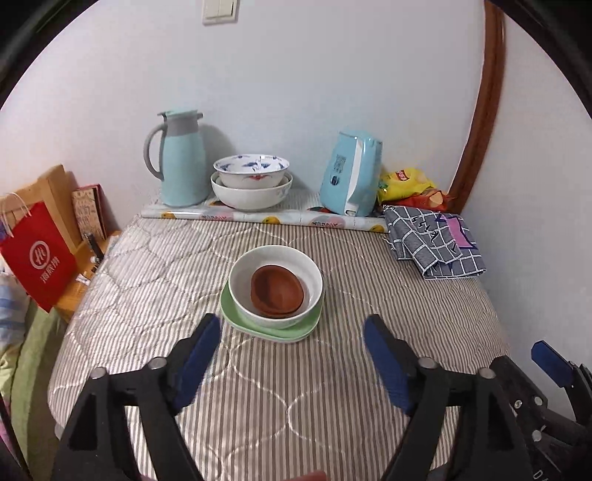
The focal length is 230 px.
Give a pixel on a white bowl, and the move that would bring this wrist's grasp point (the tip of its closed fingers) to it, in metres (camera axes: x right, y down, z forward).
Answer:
(243, 273), offset (-0.067, -0.013, 0.173)

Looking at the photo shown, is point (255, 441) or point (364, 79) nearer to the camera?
point (255, 441)

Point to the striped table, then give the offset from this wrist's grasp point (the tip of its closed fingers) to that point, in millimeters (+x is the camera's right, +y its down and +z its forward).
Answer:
[333,388], offset (54, 137, 130)

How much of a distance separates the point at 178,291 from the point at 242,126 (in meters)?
0.442

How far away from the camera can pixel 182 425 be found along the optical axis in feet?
0.647

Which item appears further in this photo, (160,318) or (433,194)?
(433,194)

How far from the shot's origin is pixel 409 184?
0.539m

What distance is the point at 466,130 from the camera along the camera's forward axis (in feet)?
1.612

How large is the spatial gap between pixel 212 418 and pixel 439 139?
858mm

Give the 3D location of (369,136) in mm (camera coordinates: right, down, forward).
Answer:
(165, -261, 420)

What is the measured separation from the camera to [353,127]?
52.9 cm

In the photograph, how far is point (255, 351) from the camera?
0.960 feet

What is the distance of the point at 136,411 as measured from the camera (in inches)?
7.53

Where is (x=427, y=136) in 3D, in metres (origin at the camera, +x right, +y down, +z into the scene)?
(0.413, -0.369, 0.530)

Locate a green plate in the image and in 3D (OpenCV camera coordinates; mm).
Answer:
(269, 332), at (-30, 99, 287)

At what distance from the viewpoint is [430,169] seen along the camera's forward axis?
0.604 metres

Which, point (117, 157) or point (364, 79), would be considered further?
point (117, 157)

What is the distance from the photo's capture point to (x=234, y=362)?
27.5 centimetres

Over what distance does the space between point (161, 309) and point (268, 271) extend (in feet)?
0.622

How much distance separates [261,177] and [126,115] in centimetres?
49.1
